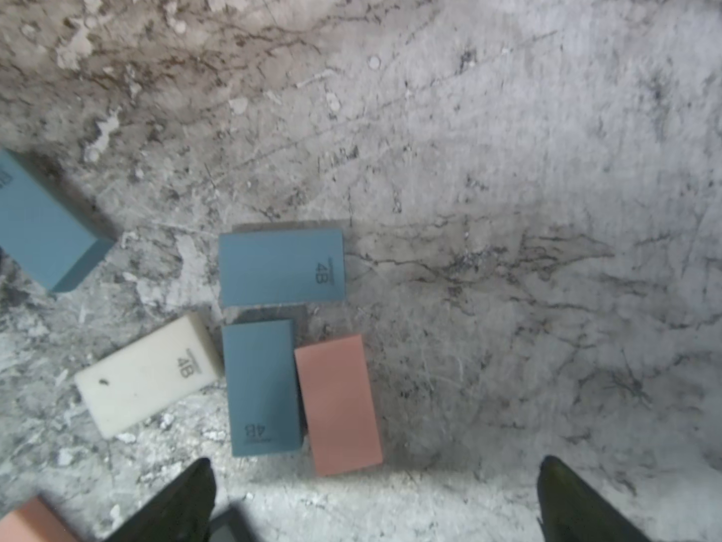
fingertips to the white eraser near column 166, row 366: Left 7.7 cm, then up 1.2 cm, then forward 3.3 cm.
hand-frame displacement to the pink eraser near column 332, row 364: Left 1.8 cm, then up 1.1 cm, then forward 3.6 cm.
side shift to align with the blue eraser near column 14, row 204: Left 12.9 cm.
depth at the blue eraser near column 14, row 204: 11.8 cm.
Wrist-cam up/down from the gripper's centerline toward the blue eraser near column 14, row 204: Up.
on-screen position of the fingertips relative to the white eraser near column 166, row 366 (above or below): Below.
